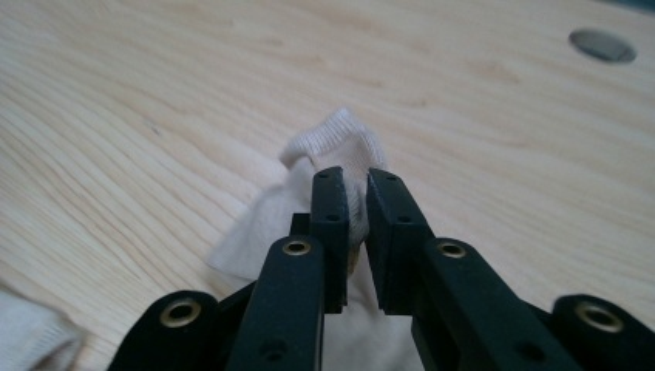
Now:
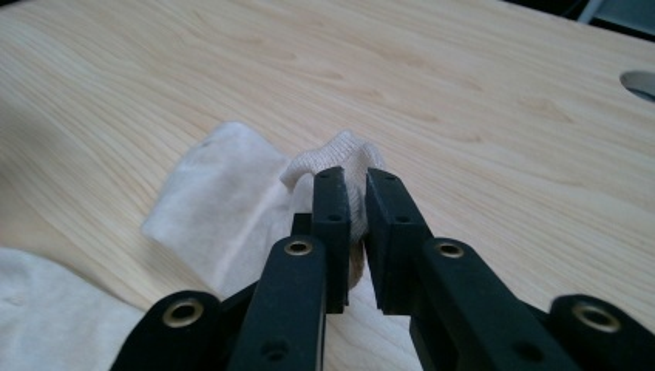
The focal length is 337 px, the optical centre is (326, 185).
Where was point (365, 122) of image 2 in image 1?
[305, 91]
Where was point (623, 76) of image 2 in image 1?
[573, 34]
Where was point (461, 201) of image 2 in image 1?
[402, 169]
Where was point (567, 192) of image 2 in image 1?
[511, 154]
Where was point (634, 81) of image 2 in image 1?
[584, 38]
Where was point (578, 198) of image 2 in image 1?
[522, 160]
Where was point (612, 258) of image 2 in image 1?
[551, 219]
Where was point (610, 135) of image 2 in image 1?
[557, 94]
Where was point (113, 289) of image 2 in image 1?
[14, 286]
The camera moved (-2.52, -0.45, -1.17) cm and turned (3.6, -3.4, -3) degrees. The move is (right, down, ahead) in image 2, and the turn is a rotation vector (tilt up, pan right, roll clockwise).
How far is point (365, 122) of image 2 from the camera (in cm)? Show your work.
Match in image 1: (305, 91)
Lens distortion: small
Without the rotation = (305, 91) rotated by (-3.6, 3.4, 3) degrees = (330, 113)
Shift in x = 330 - 365 = -35 px
Pixels from centre = 330 - 326 = 4 px
Depth = (focal length * move right - pixels from centre * move ahead) / shift = (337 * (-2.52) - 4 * (-1.17)) / (-35) = (-849.24 - (-4.68)) / (-35) = -844.56 / (-35) = 24.1 cm
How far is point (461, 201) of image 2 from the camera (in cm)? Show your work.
Match in image 1: (402, 169)
Lens distortion: small
Without the rotation = (402, 169) rotated by (-3.6, 3.4, 3) degrees = (423, 195)
Shift in x = 423 - 461 = -38 px
Pixels from centre = 423 - 326 = 97 px
Depth = (focal length * move right - pixels from centre * move ahead) / shift = (337 * (-2.52) - 97 * (-1.17)) / (-38) = (-849.24 - (-113.49)) / (-38) = -735.75 / (-38) = 19.4 cm
